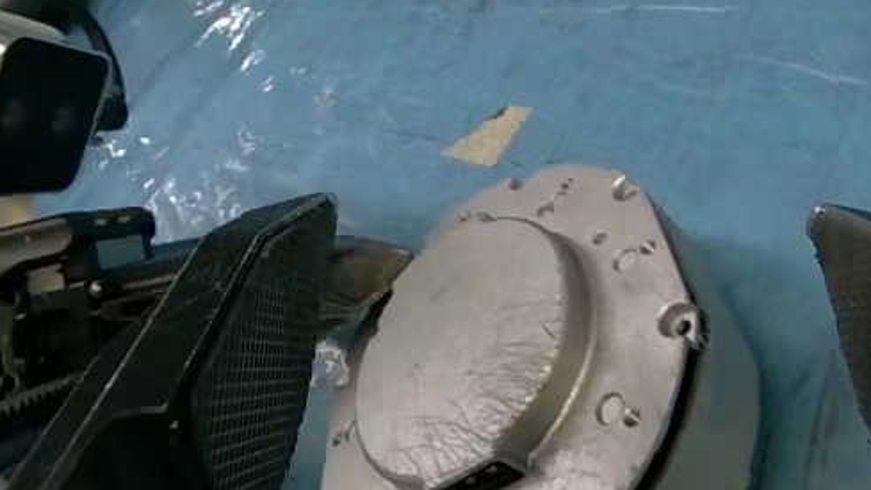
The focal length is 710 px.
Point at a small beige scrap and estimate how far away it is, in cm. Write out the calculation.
Location: (483, 148)
Endpoints: (464, 161), (528, 115)
Span in the image = sqrt((528 - 464)^2 + (161 - 115)^2) = 79 px
Actual span: about 2.7 cm
Depth = focal length * actual span / span in the image = 710 * 2.7 / 79 = 24.3 cm
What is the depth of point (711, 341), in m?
0.116
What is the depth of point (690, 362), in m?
0.115
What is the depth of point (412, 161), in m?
0.265
